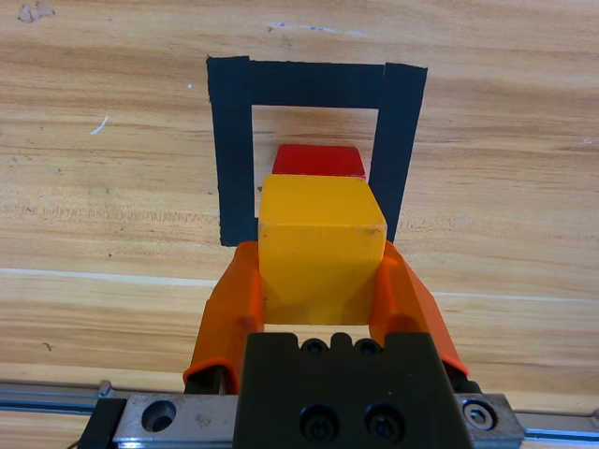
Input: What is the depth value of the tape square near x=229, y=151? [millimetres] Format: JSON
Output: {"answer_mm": 192}
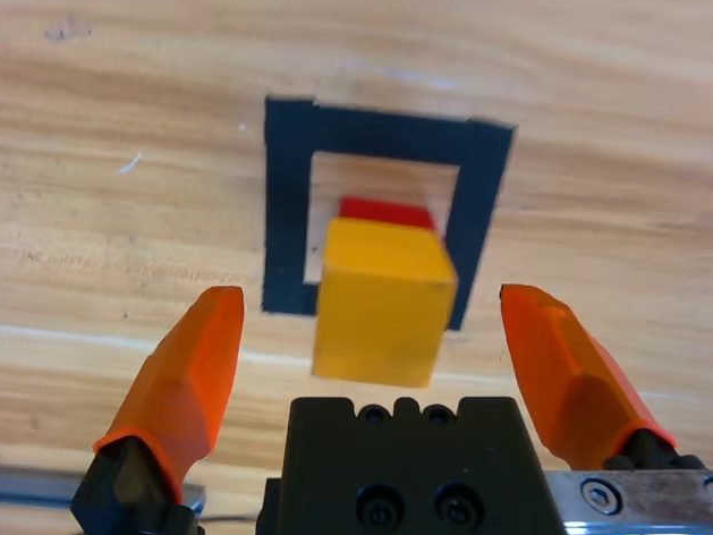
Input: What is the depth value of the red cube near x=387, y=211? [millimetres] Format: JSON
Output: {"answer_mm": 199}
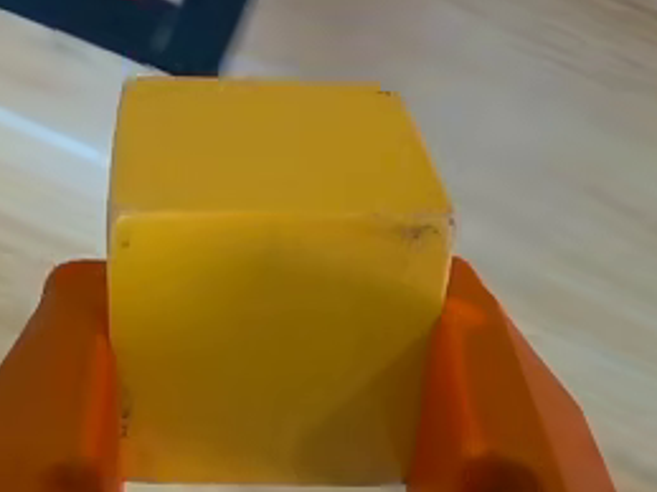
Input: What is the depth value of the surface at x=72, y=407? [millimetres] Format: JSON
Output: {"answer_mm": 107}
